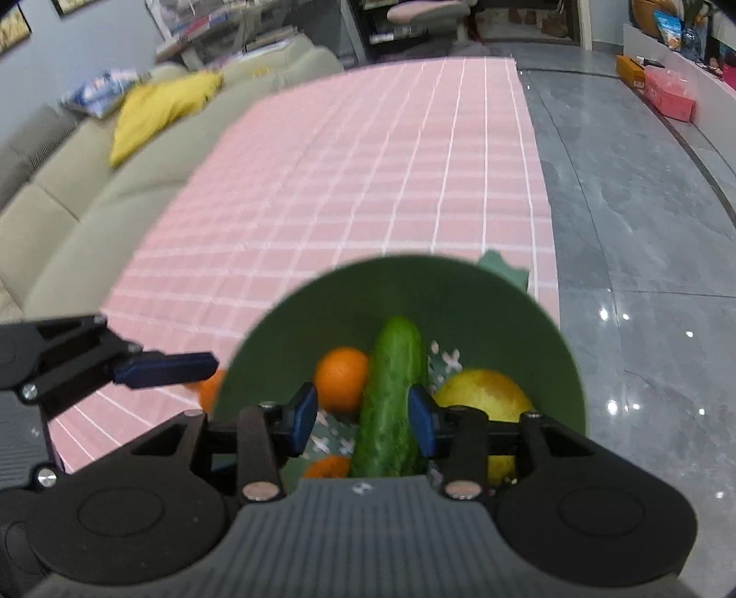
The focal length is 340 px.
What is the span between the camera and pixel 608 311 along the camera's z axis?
0.622 meters

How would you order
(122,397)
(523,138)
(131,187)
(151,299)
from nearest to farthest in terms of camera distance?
(122,397), (523,138), (151,299), (131,187)

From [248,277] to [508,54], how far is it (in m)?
2.299

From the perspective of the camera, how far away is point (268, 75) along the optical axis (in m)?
1.021

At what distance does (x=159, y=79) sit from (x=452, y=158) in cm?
158.3

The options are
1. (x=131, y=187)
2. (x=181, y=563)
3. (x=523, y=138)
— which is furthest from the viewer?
(x=131, y=187)

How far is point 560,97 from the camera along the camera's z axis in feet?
3.842

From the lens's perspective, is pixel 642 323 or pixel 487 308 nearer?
pixel 487 308

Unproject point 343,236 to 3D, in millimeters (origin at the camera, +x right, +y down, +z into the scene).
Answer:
(-22, -77, 355)

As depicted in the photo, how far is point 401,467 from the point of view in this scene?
0.551ft

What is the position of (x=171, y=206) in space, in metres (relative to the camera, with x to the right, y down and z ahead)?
(-0.370, -0.199, 0.567)

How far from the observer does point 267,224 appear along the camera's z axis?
410 millimetres

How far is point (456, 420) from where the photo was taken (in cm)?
9.8

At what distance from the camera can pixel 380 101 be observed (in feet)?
1.800

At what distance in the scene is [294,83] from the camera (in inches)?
40.26

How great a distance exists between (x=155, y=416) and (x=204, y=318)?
121 mm

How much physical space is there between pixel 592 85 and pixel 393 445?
1.978 metres

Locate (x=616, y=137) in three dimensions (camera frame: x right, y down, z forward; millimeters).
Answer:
(954, -654, 924)

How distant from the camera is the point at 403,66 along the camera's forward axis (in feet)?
2.164

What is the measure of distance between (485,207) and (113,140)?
1.440 meters

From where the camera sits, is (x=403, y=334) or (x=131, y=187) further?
(x=131, y=187)

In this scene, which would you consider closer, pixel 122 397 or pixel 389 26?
pixel 122 397
